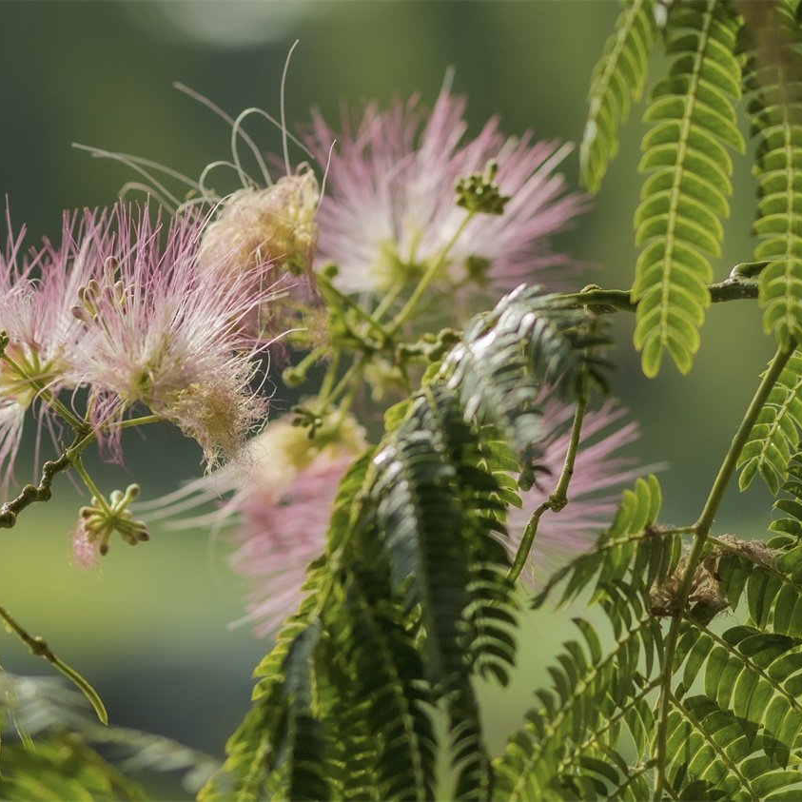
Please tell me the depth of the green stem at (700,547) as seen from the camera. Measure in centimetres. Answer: Approximately 27.5 cm.
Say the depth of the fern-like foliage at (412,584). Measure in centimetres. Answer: The fern-like foliage at (412,584) sits about 24.3 cm away.
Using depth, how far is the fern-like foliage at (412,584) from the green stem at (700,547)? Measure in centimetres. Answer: That's roughly 6.0 cm.
